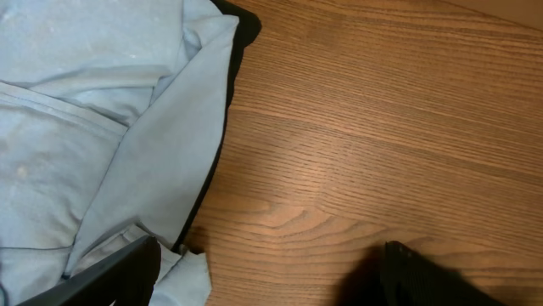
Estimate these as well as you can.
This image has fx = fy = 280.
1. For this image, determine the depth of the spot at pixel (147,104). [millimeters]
Around 252 millimeters.
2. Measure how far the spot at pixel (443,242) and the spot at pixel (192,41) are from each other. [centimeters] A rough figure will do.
Roughly 34 centimeters.
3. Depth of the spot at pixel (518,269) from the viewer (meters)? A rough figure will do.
Roughly 0.32 meters from the viewpoint.
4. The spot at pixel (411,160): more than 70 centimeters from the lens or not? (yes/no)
no
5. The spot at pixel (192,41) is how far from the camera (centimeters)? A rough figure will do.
About 25 centimeters.
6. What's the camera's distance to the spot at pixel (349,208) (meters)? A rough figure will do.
It's roughly 0.30 meters from the lens.
